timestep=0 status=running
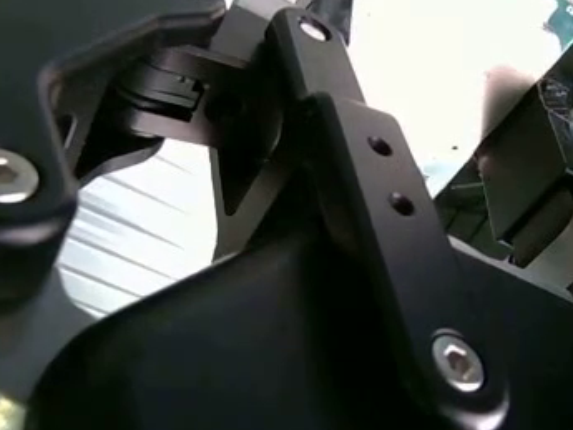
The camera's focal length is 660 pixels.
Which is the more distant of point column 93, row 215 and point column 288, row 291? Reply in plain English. Measured from the camera, the farther of point column 93, row 215 and point column 288, row 291 is point column 93, row 215.
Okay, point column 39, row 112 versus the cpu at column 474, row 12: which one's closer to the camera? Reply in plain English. Between point column 39, row 112 and the cpu at column 474, row 12, the lens is nearest to point column 39, row 112.
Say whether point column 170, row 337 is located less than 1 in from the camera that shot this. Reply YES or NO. NO.
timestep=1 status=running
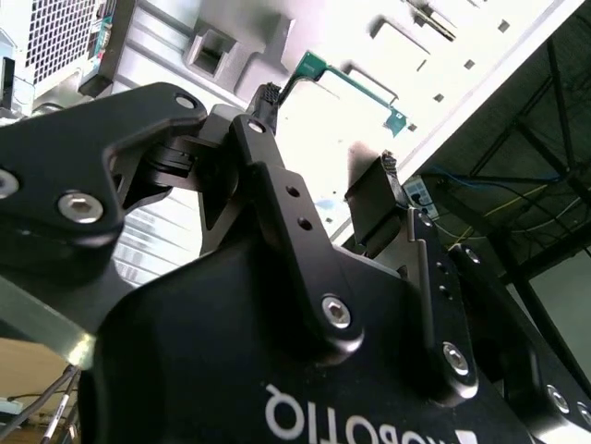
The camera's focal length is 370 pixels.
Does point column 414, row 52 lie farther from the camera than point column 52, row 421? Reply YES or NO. NO.
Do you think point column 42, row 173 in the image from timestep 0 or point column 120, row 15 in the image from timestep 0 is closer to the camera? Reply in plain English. Of point column 120, row 15 in the image from timestep 0 and point column 42, row 173 in the image from timestep 0, the one nearer the lens is point column 42, row 173 in the image from timestep 0.
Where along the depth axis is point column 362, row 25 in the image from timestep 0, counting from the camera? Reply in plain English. Point column 362, row 25 in the image from timestep 0 has a depth from the camera of 5.6 in.
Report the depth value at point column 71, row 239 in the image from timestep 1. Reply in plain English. The estimated depth of point column 71, row 239 in the image from timestep 1 from the camera is 2.3 in.
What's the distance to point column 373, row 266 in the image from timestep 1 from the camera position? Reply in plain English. Point column 373, row 266 in the image from timestep 1 sits 3.9 in from the camera.
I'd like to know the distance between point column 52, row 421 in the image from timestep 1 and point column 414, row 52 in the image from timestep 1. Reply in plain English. A straight line from point column 52, row 421 in the image from timestep 1 to point column 414, row 52 in the image from timestep 1 would be 28.4 in long.
